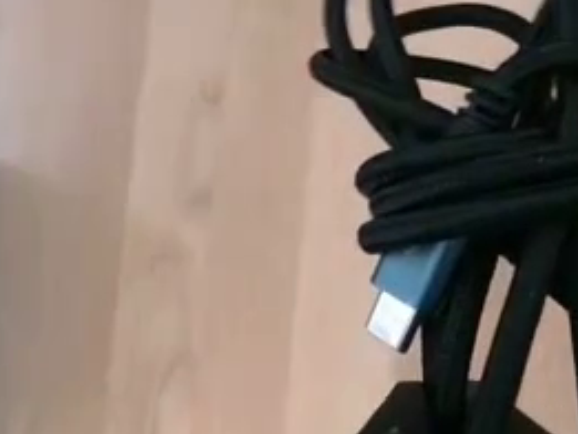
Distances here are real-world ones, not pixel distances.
[INFO] pixel (21, 346)–pixel (25, 226) distance: 6.1 cm
[INFO] measured depth of pixel (25, 226): 38.3 cm
[INFO] viewer distance to pixel (311, 14): 33.7 cm
[INFO] pixel (58, 220) camera depth: 37.6 cm
